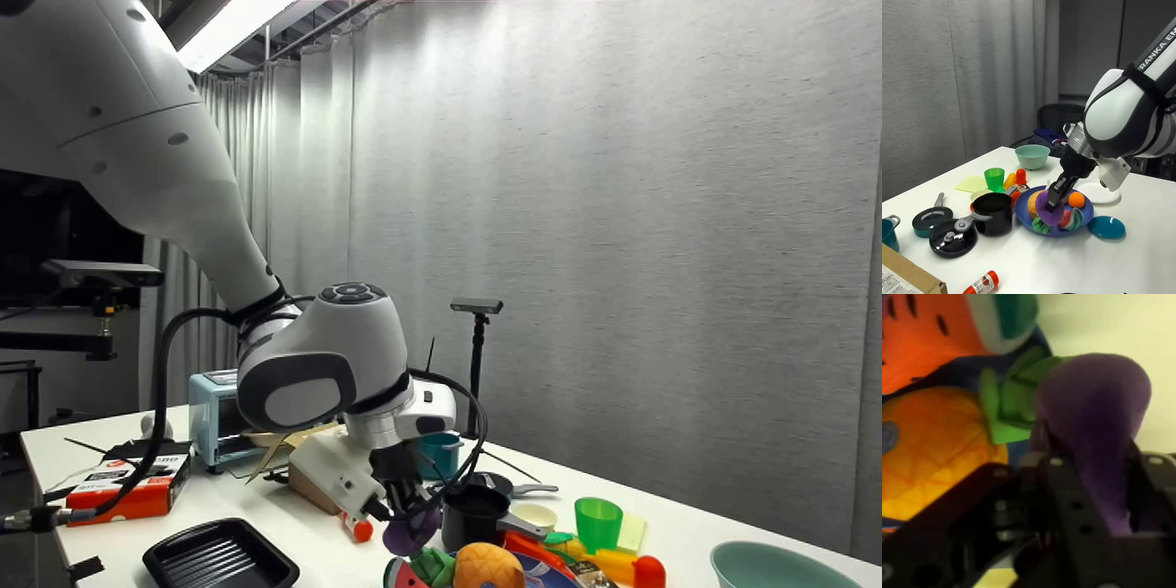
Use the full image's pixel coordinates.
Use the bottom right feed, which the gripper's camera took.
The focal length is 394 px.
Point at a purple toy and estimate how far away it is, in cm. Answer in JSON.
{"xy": [1099, 402], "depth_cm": 14.5}
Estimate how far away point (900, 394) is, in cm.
27.3
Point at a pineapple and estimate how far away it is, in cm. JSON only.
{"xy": [920, 450], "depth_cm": 22.4}
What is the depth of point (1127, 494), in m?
0.134
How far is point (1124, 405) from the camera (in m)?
0.146
